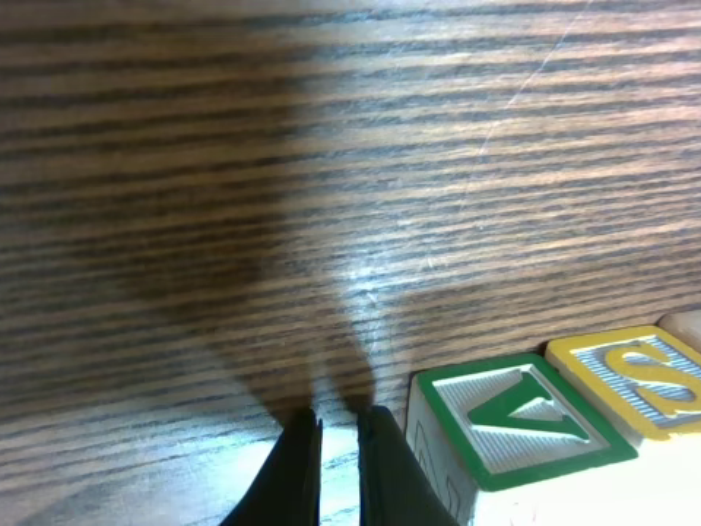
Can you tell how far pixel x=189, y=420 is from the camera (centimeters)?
8.9

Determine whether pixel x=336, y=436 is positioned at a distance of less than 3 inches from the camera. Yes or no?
no

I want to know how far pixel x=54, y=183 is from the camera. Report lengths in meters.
0.065

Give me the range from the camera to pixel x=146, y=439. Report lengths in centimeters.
8.8

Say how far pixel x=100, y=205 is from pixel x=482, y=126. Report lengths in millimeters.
61

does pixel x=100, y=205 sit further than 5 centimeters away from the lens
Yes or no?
yes

